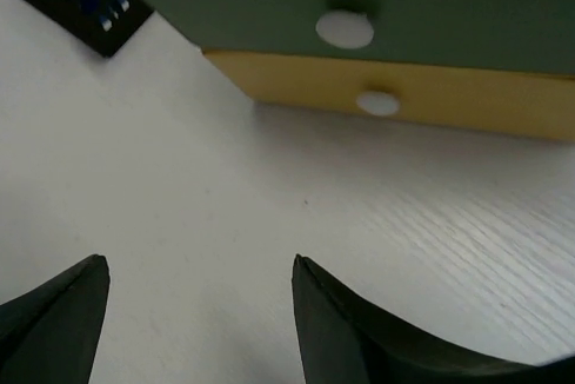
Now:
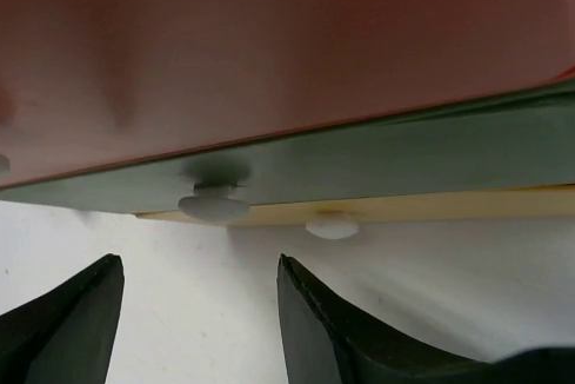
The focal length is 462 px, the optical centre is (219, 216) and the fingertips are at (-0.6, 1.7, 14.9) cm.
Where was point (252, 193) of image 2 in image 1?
[380, 31]
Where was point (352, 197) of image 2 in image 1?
[436, 63]
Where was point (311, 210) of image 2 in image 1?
[364, 83]
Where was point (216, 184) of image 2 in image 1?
[353, 9]
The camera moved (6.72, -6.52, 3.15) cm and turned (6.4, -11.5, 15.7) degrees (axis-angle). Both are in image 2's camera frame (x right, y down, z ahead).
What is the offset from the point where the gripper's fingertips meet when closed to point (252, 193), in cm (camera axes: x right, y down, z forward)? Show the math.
Same point in image 1: (380, 31)
Lens distortion: small
Without the rotation = (380, 31) rotated by (-6.4, 11.5, -15.7) degrees = (428, 25)
Parallax in x = 428 - 252 = 176 px
Pixels from centre = 428 - 219 = 209 px
Depth = (focal length * move right - pixels from centre * move ahead) / parallax = (462 * 6.72 - 209 * 3.15) / 176 = (3104.64 - 658.35) / 176 = 2446.29 / 176 = 13.9 cm
Right of the camera = (x - centre x) * depth / focal length = (252 - 219) * 13.9 / 462 = 1.0 cm
Down from the camera = (y - centre y) * depth / focal length = (193 - 216) * 13.9 / 462 = -0.7 cm
Offset = (right, down, depth) - fingertips = (1.0, -0.7, 13.9) - (-0.6, 1.7, 14.9) = (1.6, -2.4, -1.0) cm
If I closed now, would that point be between the fingertips? no
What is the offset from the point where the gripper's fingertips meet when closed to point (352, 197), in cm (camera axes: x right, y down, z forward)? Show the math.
Same point in image 1: (436, 63)
Lens distortion: small
Without the rotation = (436, 63) rotated by (-6.4, 11.5, -15.7) degrees = (501, 35)
Parallax in y = 35 - 197 = -162 px
Pixels from centre = 35 - 216 = -181 px
Depth = (focal length * move down - pixels from centre * move ahead) / parallax = (462 * (-6.52) - (-181) * 3.15) / (-162) = (-3012.24 - (-570.15)) / (-162) = -2442.09 / (-162) = 15.1 cm
Right of the camera = (x - centre x) * depth / focal length = (352 - 219) * 15.1 / 462 = 4.3 cm
Down from the camera = (y - centre y) * depth / focal length = (197 - 216) * 15.1 / 462 = -0.6 cm
Offset = (right, down, depth) - fingertips = (4.3, -0.6, 15.1) - (-0.6, 1.7, 14.9) = (4.9, -2.3, 0.2) cm
If I closed now, would that point be between the fingertips? no
